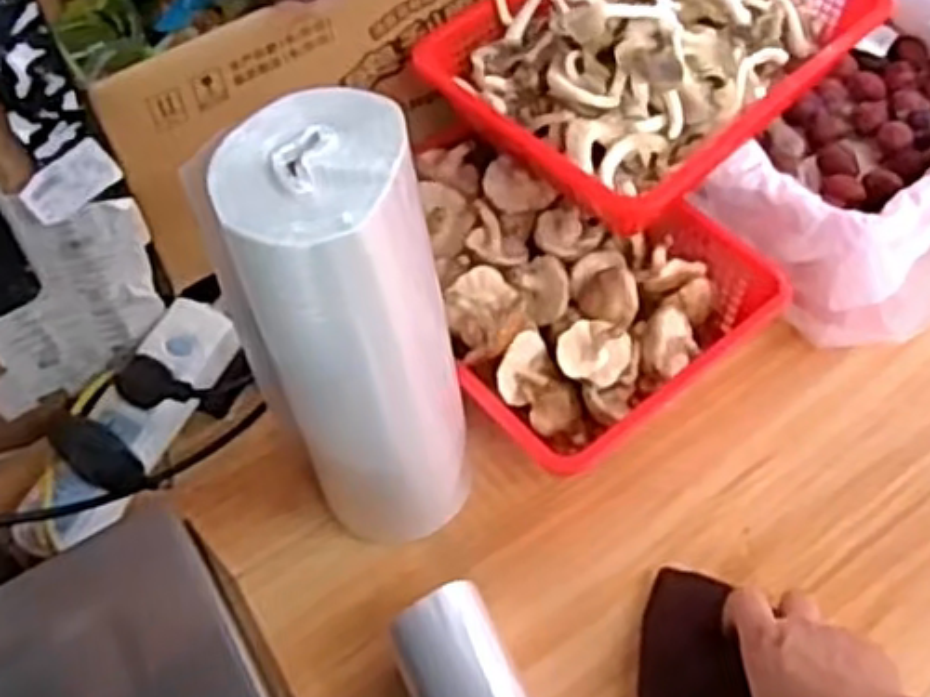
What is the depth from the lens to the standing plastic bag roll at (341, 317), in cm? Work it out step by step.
Opposite edges: (289, 95), (384, 544)
Real size across the line of sight ≈ 26.7 cm
Size in pixels = √((384 - 289)² + (544 - 95)²) = 459 px
Focal length ≈ 1130 px
Distance from the camera = focal length · real size / size in pixels = 1130 · 26.7 / 459 = 65.7 cm
